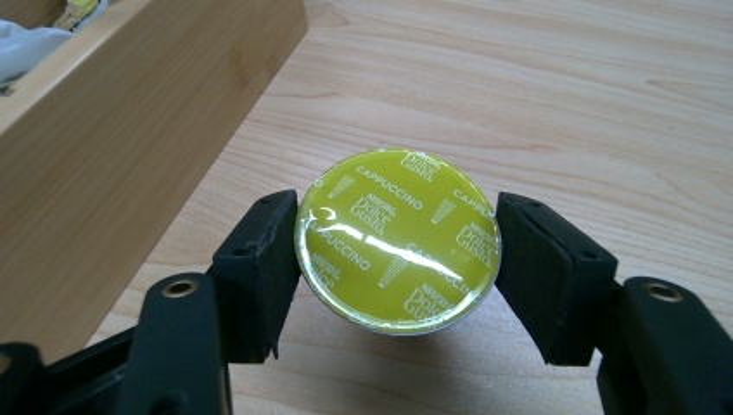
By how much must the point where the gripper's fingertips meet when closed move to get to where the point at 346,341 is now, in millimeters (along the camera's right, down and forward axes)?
(-16, 43, 26)

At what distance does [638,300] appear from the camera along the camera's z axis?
0.202 feet

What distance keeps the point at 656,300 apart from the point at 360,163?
0.209ft

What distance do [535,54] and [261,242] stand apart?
0.673ft

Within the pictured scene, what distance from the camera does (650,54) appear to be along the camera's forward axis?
208 millimetres

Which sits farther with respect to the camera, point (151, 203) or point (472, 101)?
point (472, 101)

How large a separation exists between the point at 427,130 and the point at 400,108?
2.1 centimetres

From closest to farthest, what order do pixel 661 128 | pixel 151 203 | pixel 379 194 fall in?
pixel 379 194 < pixel 151 203 < pixel 661 128

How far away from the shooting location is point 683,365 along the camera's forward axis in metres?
0.050

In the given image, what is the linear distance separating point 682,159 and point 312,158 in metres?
0.172

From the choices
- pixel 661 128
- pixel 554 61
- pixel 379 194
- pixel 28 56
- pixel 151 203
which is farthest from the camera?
pixel 554 61

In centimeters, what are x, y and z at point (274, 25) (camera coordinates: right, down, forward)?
(-4.9, -9.7, 20.0)

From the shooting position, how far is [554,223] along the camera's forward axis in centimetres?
7.9

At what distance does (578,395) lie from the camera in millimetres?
125

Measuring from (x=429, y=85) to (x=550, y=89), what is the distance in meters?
0.064

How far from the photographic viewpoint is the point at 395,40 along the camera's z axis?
0.739 feet

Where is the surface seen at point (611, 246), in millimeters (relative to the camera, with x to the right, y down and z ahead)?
(99, 16, 151)

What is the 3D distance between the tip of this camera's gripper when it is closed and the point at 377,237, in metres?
0.031

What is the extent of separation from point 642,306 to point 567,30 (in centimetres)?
21.7

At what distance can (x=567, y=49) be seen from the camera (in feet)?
0.701

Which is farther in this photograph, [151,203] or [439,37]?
[439,37]

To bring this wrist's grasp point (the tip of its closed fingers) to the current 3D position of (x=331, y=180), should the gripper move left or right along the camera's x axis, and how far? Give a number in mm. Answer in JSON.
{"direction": "left", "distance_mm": 17}

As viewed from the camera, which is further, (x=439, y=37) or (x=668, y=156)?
(x=439, y=37)

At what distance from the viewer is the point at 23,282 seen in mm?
114

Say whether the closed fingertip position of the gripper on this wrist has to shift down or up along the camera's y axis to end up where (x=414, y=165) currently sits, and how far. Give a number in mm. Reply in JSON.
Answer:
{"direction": "up", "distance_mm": 17}

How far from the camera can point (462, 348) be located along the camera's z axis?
0.442 feet

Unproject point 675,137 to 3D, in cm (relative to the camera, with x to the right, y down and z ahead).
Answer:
(14.7, -3.3, 17.8)
